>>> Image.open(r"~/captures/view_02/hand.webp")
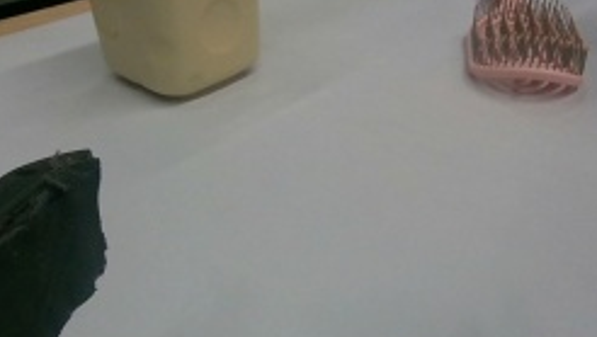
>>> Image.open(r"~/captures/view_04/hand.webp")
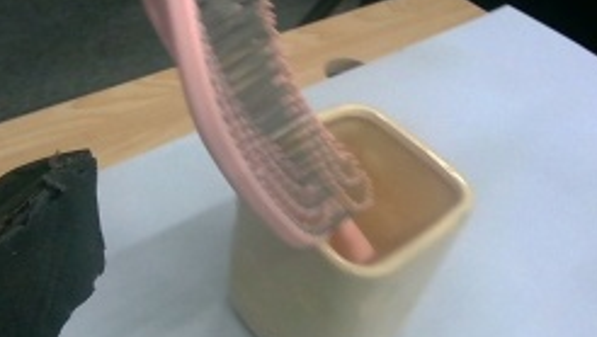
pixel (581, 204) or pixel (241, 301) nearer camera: pixel (241, 301)
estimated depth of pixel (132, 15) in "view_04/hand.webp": 154.7 centimetres
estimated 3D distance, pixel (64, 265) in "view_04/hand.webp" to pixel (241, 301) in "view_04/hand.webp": 20.4 centimetres
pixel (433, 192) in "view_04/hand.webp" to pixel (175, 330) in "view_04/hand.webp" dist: 15.1 centimetres
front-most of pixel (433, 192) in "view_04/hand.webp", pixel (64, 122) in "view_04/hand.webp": pixel (433, 192) in "view_04/hand.webp"
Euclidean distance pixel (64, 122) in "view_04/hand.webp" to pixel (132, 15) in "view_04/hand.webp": 126.3 centimetres
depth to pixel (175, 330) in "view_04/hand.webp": 27.9 centimetres
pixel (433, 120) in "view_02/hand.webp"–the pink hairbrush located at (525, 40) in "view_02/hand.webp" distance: 9.6 centimetres
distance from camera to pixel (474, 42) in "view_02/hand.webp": 36.4 centimetres
